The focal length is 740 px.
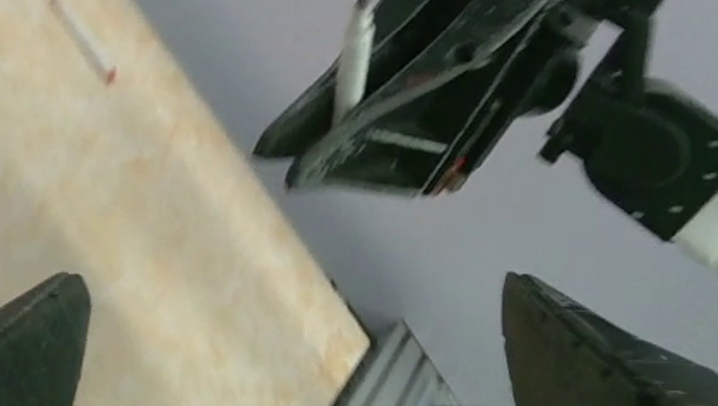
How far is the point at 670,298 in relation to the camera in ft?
2.363

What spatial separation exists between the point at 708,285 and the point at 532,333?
649mm

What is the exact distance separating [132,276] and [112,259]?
0.019 metres

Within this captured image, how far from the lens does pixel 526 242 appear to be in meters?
0.748

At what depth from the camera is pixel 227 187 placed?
672mm

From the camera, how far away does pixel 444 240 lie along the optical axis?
0.772 m

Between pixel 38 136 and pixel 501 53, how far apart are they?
35.7cm

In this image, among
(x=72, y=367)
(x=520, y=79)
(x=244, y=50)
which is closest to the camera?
(x=72, y=367)

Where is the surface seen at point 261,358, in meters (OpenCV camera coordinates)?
(-0.079, 0.123, 0.583)

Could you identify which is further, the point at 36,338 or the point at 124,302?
the point at 124,302

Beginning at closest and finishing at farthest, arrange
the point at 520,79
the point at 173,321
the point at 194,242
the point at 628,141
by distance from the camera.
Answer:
the point at 520,79 → the point at 628,141 → the point at 173,321 → the point at 194,242

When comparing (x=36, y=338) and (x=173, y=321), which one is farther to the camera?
(x=173, y=321)

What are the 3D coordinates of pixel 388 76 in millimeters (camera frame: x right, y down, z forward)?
(10, -47, 279)

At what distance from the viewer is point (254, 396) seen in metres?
0.552

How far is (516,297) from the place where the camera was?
0.139 m

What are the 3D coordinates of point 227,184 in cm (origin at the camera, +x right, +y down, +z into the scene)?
(-12.3, -1.8, 67.7)

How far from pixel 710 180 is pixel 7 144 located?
0.416 m

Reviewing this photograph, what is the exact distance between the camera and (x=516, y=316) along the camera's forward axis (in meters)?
0.138

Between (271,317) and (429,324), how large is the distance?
235mm

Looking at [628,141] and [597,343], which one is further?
[628,141]

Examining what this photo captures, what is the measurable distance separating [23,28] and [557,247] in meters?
0.521

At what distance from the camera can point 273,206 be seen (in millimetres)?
722

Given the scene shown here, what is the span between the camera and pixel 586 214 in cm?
72.4
